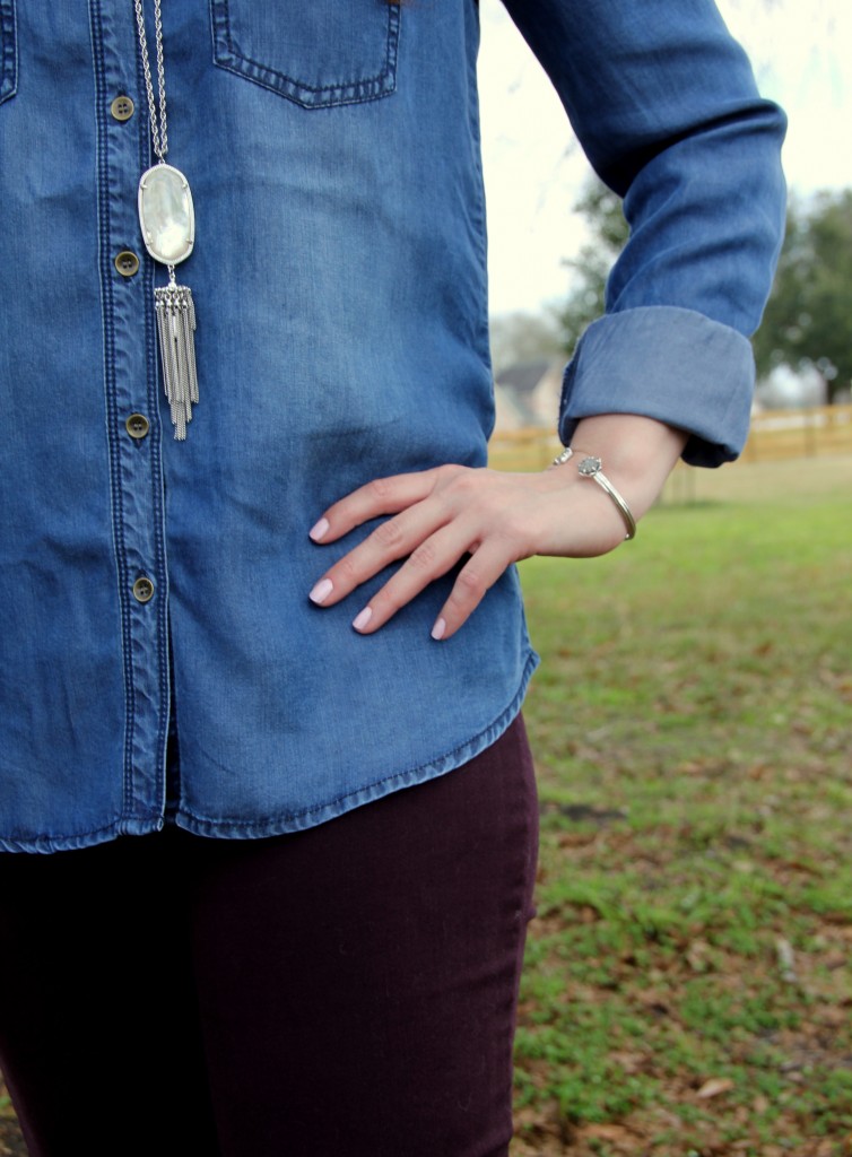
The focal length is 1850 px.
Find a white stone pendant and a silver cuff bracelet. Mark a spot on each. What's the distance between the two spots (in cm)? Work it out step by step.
White stone pendant: pixel (167, 214), depth ≈ 103.1 cm
Silver cuff bracelet: pixel (603, 483), depth ≈ 112.5 cm
Offset across the image ≈ 29.1 cm
Depth offset = 112.5 - 103.1 = 9.4 cm
Total distance = √(offset across the image² + depth offset²) = √(29.1² + 9.4²) = 30.6 cm
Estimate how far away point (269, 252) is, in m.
1.023
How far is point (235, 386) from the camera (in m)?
1.024
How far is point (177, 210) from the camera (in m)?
1.030
